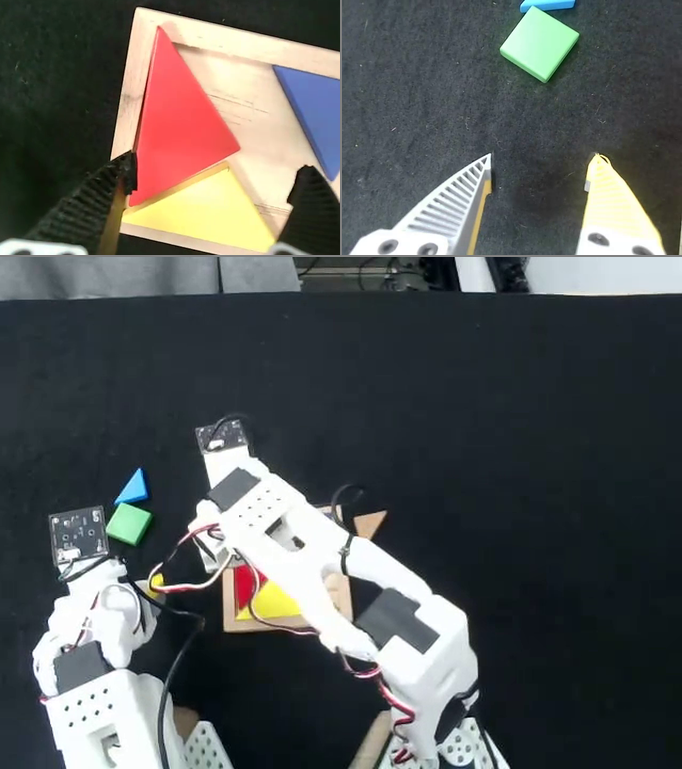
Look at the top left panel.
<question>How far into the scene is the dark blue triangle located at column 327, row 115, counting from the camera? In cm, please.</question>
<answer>about 13.3 cm</answer>
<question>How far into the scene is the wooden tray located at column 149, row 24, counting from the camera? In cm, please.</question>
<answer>about 11.9 cm</answer>
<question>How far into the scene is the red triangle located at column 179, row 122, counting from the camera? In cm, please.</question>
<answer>about 13.6 cm</answer>
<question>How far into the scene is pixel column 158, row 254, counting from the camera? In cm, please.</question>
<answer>about 17.7 cm</answer>
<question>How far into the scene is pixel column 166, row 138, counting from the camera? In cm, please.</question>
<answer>about 14.0 cm</answer>
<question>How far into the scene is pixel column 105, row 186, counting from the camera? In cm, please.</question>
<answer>about 10.3 cm</answer>
